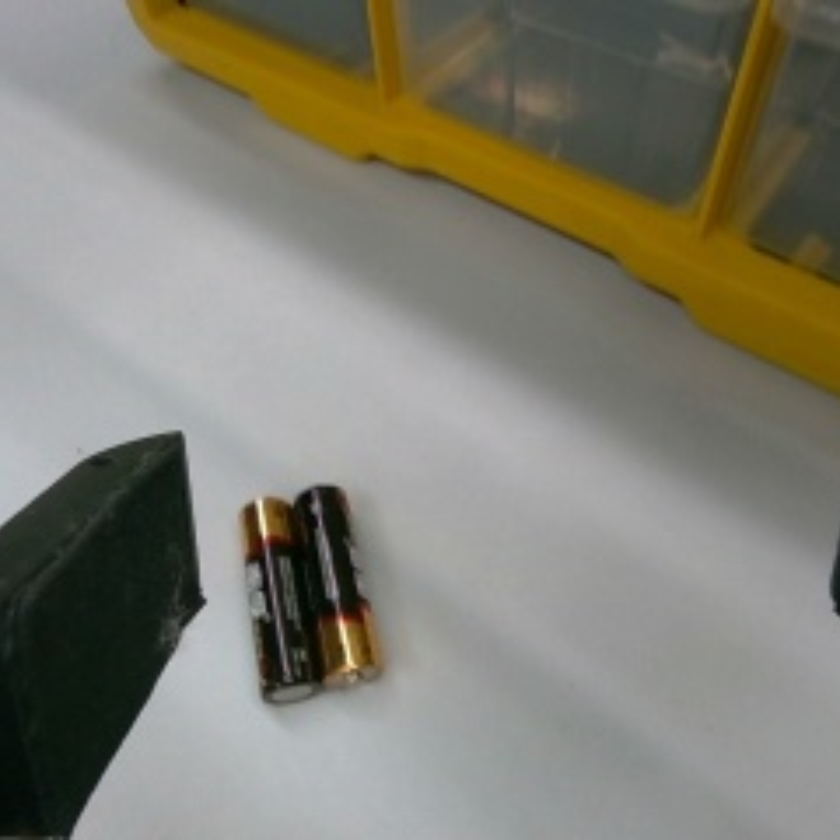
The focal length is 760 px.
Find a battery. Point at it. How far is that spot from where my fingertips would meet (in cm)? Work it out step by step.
Where the fingertips would meet: at (505, 464), depth ≈ 11.2 cm
Battery: at (320, 505), depth ≈ 19.2 cm
Ahead = object depth − fingertip depth = 19.2 − 11.2 = 8.0 cm
Right of the fingertips ≈ -4.0 cm
Down from the fingertips ≈ 1.5 cm
Total distance = √(ahead² + right² + down²) = √(8.0² + (-4.0)² + 1.5²) = 9.1 cm
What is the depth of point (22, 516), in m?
0.075
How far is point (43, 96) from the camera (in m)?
0.329
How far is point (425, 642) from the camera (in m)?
0.183
